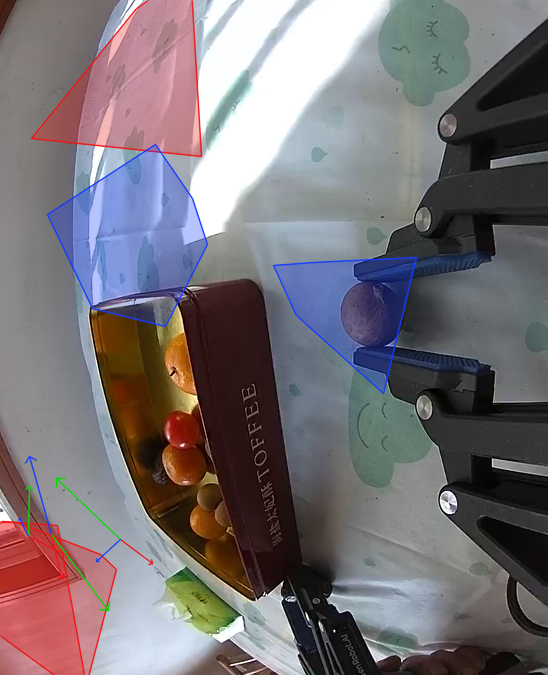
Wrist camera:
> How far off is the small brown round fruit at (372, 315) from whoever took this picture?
4.2 inches
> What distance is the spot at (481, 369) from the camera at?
2.5 inches
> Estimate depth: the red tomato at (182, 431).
9.2 inches
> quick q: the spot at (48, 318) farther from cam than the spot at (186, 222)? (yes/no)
yes
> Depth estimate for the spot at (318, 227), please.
5.5 inches
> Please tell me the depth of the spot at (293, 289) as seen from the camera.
6.2 inches
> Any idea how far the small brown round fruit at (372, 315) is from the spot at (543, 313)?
2.6 inches
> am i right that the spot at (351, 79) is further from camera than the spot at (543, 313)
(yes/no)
yes
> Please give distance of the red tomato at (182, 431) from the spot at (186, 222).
6.1 inches
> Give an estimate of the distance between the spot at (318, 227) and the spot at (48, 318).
23.2 inches
